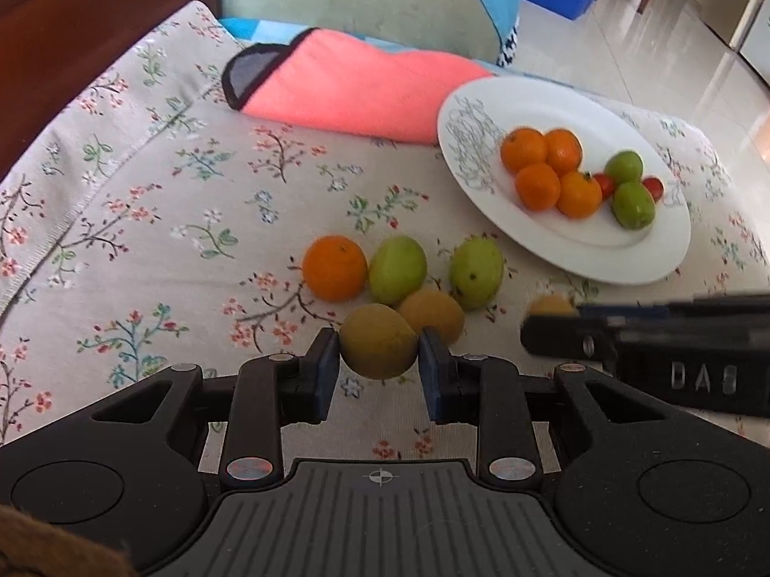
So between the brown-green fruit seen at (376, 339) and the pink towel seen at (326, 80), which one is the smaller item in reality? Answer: the brown-green fruit
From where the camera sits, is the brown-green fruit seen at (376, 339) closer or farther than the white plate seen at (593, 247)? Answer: closer
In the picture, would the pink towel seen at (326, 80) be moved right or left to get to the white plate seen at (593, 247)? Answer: right
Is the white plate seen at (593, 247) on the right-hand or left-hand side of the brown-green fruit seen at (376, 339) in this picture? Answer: right
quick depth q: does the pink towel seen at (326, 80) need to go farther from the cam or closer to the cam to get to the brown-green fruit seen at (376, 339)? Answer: closer
